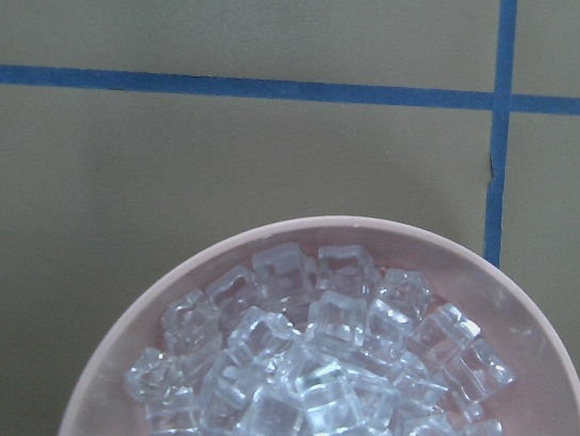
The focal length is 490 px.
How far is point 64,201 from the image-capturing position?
0.843 ft

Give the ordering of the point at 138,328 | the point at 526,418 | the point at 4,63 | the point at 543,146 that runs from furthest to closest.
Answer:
the point at 543,146, the point at 4,63, the point at 526,418, the point at 138,328

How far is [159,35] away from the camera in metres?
0.258

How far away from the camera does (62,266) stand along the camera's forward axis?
0.259 metres

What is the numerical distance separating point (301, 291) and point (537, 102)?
17.8cm

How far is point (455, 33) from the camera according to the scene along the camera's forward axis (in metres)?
0.276

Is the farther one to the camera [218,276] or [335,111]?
[335,111]

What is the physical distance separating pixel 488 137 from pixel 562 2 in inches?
3.43

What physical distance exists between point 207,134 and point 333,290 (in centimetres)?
10.9

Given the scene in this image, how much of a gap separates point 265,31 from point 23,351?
216 millimetres

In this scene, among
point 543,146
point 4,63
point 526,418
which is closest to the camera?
point 526,418

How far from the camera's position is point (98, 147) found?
25.8 cm

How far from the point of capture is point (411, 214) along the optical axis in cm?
27.9

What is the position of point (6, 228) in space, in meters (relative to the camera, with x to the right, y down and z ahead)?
(-0.150, 0.006, 0.254)

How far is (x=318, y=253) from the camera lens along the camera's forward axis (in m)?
0.224

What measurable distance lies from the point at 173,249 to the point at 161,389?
0.076 m

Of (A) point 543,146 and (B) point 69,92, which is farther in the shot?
(A) point 543,146

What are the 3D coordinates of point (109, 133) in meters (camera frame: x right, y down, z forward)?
(-0.096, -0.045, 0.258)

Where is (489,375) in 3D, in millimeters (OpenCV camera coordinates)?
(91, 72, 228)

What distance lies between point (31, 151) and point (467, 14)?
0.814ft

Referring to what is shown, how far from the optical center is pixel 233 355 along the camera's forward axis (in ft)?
0.729

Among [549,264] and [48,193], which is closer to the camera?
[48,193]

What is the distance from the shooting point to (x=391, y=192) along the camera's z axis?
277mm
